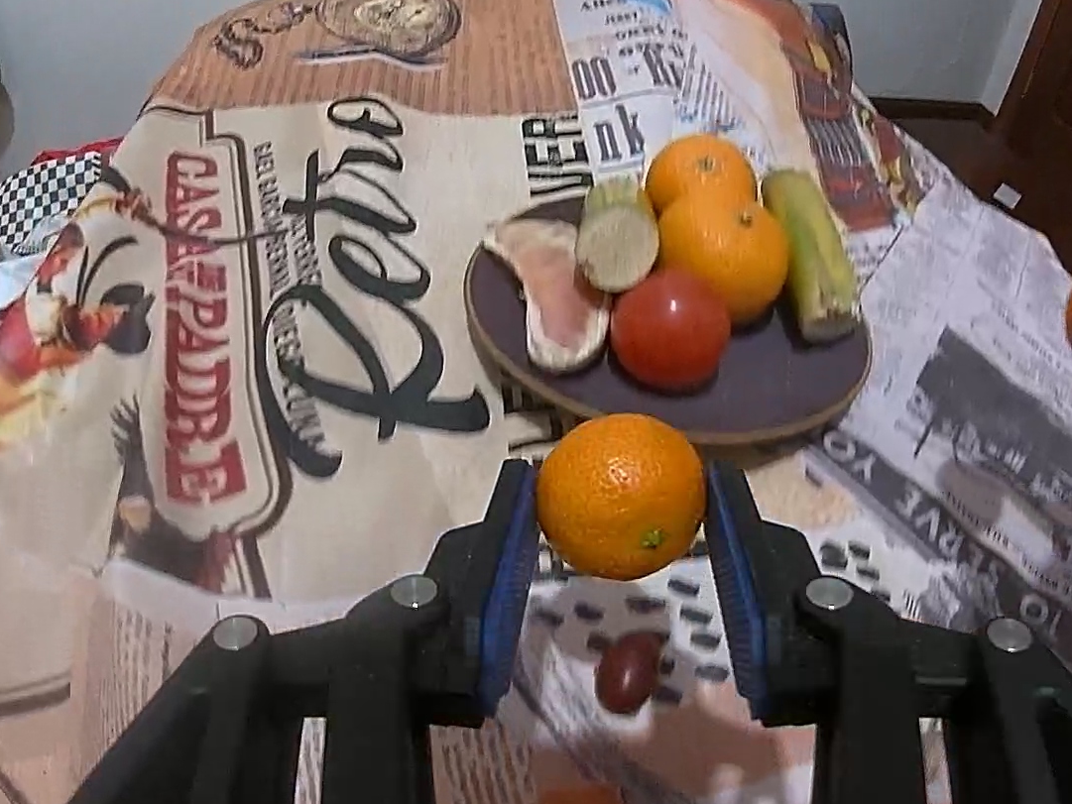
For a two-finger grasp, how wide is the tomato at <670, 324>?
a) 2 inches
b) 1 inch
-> a
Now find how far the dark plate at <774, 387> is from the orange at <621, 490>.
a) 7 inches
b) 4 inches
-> a
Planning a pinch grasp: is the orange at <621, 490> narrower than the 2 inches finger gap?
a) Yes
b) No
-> a
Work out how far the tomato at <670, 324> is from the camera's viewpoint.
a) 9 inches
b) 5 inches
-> a
